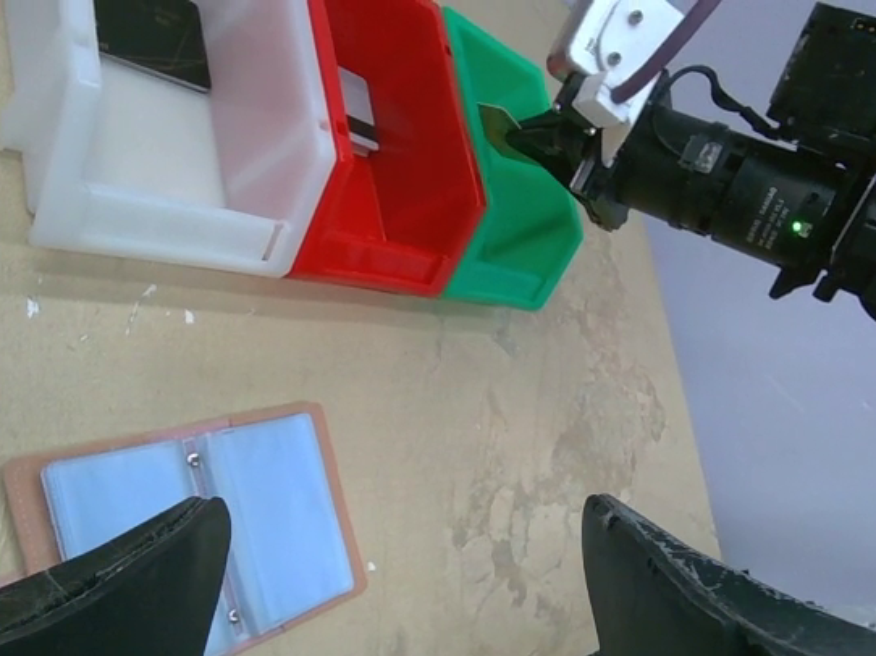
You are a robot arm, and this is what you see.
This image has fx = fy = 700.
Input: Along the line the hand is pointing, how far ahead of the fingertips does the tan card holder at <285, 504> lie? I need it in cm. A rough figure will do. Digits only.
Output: 11
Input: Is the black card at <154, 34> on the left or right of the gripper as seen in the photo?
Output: left
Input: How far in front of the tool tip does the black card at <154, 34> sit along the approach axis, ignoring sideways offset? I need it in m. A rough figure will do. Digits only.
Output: 0.29
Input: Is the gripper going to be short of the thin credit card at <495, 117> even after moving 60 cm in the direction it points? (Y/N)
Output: N
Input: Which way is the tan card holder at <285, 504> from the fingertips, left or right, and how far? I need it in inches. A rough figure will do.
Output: left by 3
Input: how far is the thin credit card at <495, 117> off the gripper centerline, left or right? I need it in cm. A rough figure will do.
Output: right by 5
